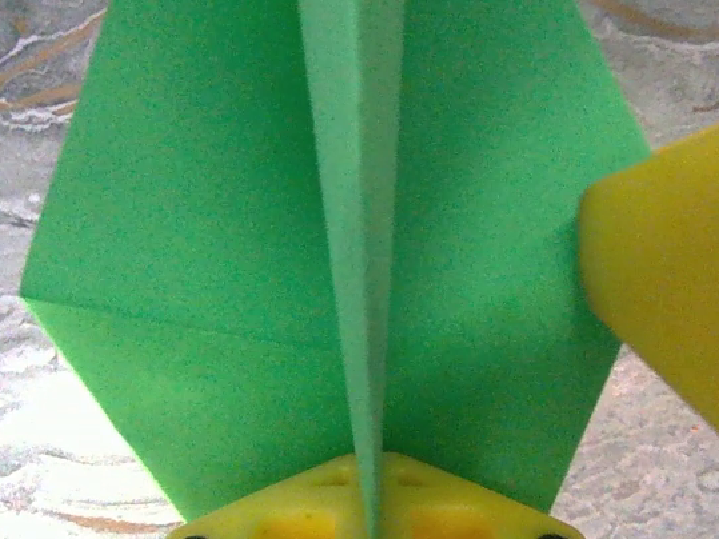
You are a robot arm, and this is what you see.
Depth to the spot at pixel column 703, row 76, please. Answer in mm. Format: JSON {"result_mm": 93}
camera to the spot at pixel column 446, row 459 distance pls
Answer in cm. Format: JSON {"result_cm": 8.5}
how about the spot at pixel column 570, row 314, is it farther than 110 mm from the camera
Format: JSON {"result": false}
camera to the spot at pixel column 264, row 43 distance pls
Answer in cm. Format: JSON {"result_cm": 8.1}
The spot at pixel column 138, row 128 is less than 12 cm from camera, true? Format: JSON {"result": true}
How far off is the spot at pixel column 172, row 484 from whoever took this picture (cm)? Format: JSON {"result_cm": 9.0}
